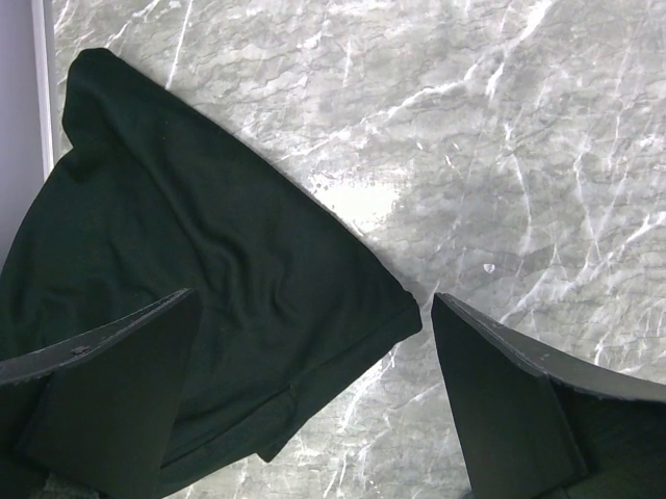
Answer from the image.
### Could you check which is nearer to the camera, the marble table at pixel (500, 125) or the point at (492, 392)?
The point at (492, 392) is closer to the camera.

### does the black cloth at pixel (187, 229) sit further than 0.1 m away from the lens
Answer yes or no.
Yes

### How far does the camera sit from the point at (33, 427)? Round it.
The point at (33, 427) sits about 7 cm away.

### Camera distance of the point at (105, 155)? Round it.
Looks like 28 cm.

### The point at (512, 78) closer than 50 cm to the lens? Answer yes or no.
Yes

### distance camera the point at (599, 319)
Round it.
About 26 cm from the camera.

